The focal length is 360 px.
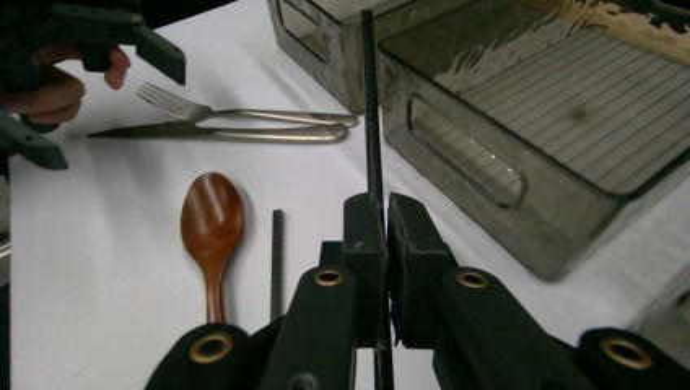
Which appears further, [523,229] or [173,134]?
[173,134]

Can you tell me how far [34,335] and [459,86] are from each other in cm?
32.9

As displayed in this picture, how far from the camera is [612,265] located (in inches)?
7.39

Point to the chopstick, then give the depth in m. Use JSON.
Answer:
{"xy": [370, 122], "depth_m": 0.123}

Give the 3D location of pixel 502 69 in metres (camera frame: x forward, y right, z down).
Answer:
(0.300, 0.134, -0.107)

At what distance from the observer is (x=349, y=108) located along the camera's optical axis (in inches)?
11.32

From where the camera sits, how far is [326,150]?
267 millimetres

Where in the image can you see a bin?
(521, 129)

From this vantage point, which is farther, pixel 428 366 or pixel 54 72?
pixel 54 72

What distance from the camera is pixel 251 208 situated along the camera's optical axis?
0.792 ft

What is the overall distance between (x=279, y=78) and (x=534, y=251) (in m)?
0.262

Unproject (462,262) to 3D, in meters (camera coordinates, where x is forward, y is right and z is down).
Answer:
(0.199, 0.067, 0.038)

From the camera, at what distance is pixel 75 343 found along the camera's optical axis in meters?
0.197

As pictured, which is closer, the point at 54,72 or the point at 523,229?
the point at 523,229

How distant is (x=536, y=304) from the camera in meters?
0.180

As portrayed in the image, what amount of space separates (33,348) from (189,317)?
0.292 ft

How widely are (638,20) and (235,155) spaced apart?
358 millimetres

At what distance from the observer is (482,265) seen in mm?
196

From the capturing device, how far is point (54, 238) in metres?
0.245
